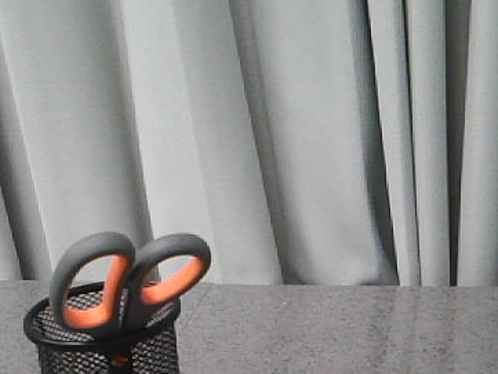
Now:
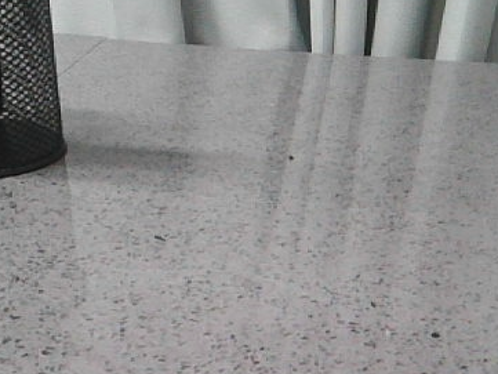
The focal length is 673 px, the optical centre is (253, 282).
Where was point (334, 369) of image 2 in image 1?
out of view
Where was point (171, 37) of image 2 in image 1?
[270, 279]
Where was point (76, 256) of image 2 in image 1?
out of view
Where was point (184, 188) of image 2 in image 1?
out of view
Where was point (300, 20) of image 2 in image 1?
[386, 253]
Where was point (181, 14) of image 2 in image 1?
[277, 257]
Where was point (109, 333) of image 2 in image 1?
out of view
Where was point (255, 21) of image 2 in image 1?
[345, 256]
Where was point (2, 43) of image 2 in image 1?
out of view
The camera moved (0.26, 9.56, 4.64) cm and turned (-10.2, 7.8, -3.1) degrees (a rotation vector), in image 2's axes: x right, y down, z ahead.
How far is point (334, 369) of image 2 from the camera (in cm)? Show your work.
In image 1: out of view, so can't triangulate
Depth: about 23.0 cm
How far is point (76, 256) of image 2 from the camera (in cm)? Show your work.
In image 1: out of view, so can't triangulate
Depth: about 28.5 cm
